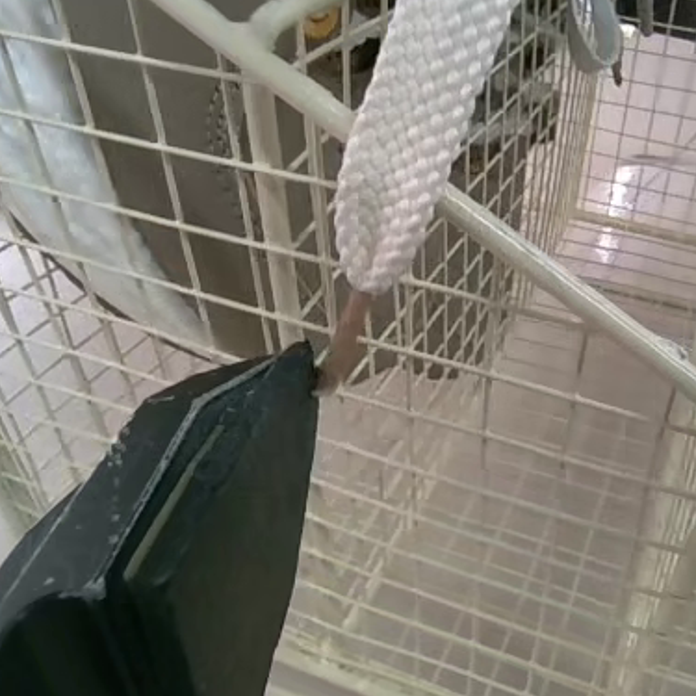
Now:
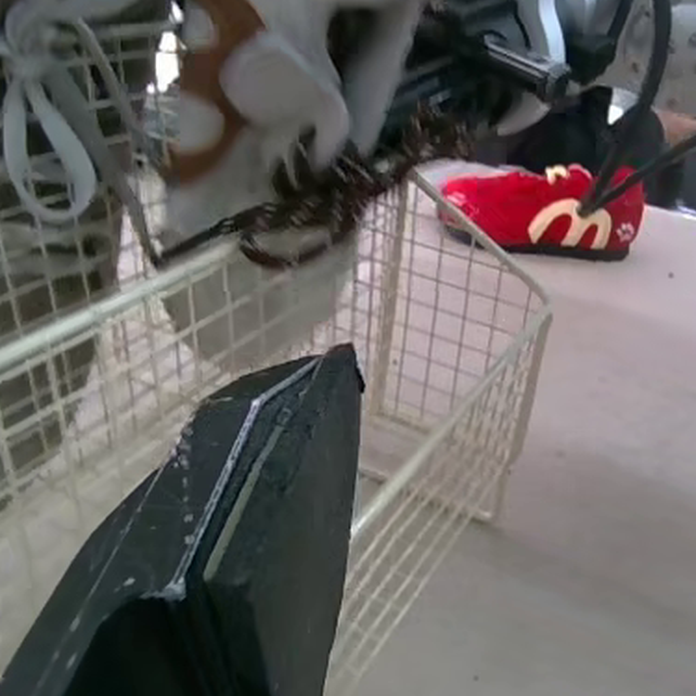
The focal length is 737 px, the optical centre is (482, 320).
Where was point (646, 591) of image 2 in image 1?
out of view
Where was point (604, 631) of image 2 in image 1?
out of view
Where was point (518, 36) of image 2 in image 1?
out of view
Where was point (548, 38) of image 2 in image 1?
out of view
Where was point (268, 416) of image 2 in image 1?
on the gripper
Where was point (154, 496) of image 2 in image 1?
on the gripper
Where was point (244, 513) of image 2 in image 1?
on the gripper
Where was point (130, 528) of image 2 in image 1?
on the gripper
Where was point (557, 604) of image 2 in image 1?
out of view
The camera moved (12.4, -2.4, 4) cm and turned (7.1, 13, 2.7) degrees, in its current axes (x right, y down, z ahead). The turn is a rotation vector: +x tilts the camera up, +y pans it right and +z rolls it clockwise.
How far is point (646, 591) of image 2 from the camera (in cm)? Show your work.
In image 1: out of view, so can't triangulate
Estimated depth ≈ 29.8 cm
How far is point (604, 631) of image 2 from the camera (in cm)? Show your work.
In image 1: out of view, so can't triangulate
Estimated depth ≈ 27.8 cm
